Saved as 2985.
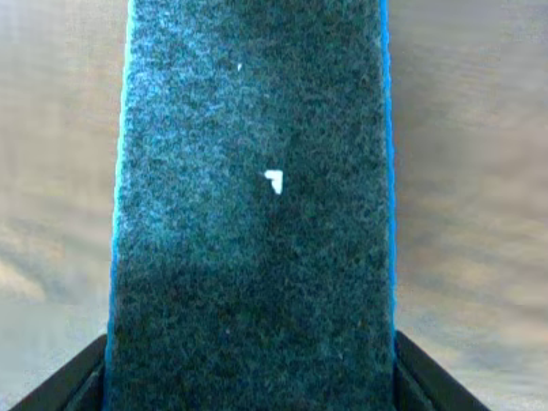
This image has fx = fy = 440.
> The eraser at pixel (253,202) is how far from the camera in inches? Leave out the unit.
3.2
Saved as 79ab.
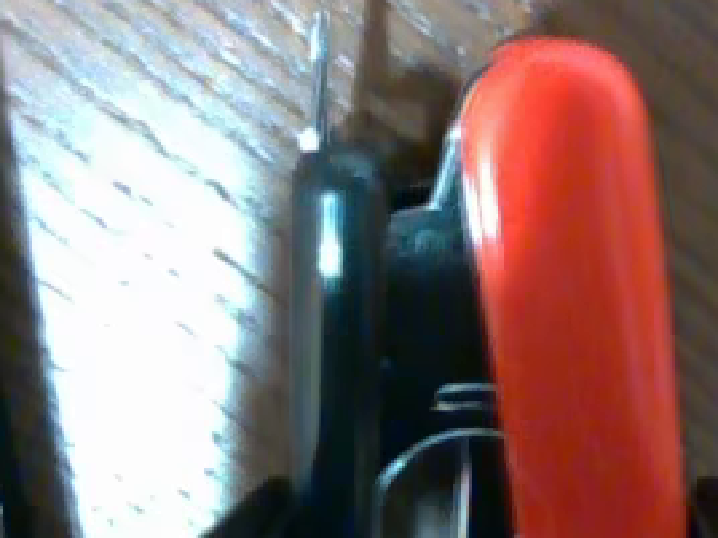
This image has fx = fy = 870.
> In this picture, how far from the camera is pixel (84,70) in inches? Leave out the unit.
3.7
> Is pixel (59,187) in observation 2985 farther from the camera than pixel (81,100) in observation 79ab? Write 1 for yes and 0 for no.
1
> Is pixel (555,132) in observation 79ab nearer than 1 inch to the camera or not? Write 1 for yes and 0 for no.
0
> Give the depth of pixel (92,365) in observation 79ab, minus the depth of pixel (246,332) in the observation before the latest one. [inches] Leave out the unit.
0.9
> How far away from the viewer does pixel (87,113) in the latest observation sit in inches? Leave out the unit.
3.7
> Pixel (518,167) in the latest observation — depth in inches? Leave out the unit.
2.8
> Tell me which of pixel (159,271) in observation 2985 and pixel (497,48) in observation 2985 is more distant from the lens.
pixel (497,48) in observation 2985
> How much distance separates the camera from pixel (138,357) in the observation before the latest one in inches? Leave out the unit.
3.0
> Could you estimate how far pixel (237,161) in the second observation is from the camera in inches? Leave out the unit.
3.7
